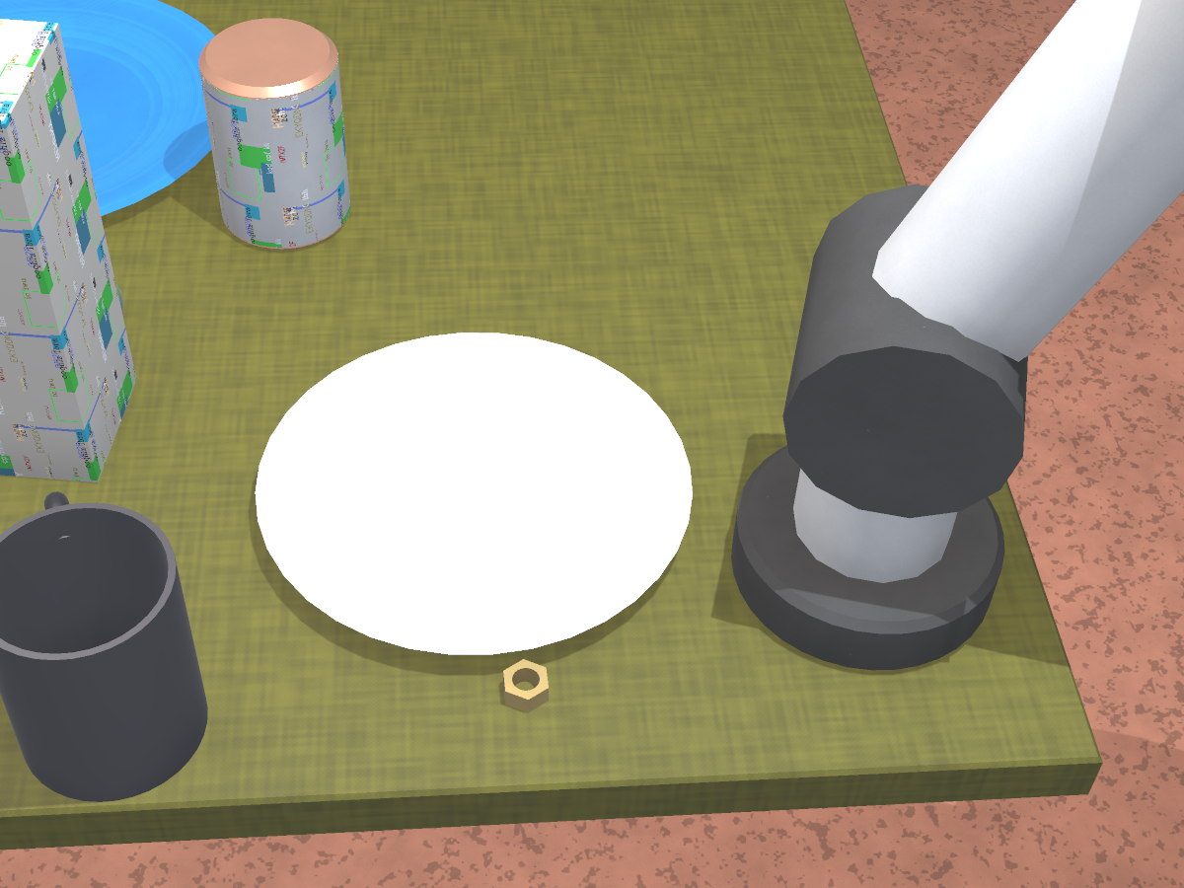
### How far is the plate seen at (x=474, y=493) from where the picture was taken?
83.3 cm, roughly.

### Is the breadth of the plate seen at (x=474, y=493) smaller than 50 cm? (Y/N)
Y

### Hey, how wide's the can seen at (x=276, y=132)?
Around 7.2 cm, I'd say.

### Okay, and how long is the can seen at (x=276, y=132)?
I make the can seen at (x=276, y=132) about 12.6 cm.

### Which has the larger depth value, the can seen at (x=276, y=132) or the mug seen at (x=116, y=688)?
Farther: the can

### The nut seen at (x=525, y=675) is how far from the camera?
Close to 75.8 cm.

